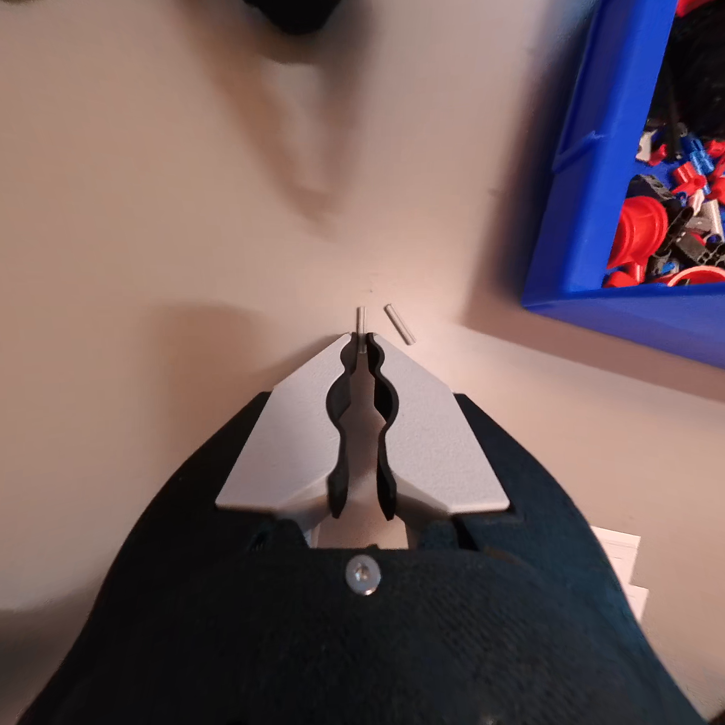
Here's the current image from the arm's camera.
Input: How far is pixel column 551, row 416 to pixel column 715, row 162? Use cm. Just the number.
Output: 16.6
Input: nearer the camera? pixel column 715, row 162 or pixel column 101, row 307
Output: pixel column 101, row 307
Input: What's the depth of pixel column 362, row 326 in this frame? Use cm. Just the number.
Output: 15.5
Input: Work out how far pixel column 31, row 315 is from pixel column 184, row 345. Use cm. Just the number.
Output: 6.8
